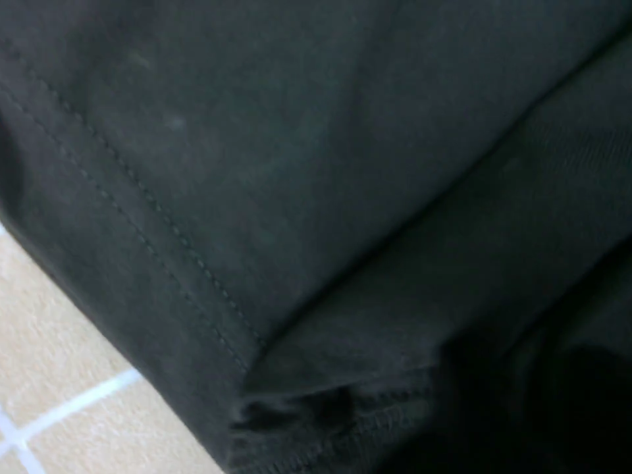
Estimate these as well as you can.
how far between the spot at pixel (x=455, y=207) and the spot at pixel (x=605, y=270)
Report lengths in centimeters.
Straight line: 3.5 centimeters.

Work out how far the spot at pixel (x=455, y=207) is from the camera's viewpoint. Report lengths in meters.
Close to 0.119 meters.

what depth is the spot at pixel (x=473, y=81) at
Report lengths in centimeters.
Somewhere near 11.6 centimeters.

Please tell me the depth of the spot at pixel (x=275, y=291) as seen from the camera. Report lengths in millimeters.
116 millimeters, roughly.

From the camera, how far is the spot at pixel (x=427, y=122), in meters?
That's 0.116 meters.

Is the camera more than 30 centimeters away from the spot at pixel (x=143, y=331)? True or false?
false

